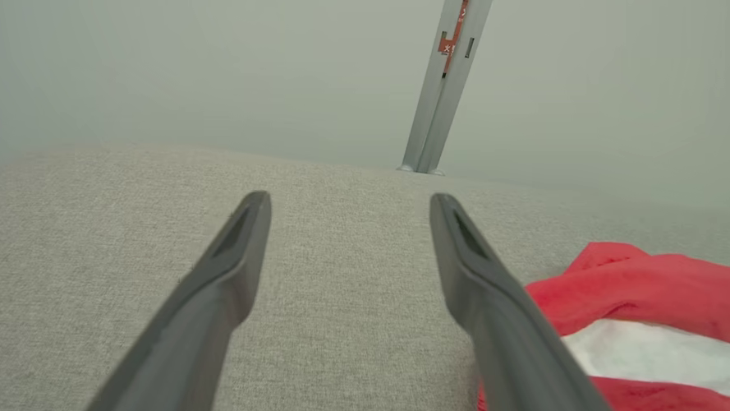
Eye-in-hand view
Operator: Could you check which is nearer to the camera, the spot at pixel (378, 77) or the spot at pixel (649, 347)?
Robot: spot at pixel (649, 347)
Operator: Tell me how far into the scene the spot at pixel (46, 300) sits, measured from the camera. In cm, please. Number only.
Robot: 23.1
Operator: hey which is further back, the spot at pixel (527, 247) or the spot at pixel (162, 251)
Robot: spot at pixel (527, 247)
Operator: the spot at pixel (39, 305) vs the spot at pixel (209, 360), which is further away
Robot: spot at pixel (39, 305)
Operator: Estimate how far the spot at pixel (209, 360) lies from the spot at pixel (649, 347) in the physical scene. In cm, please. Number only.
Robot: 24.8
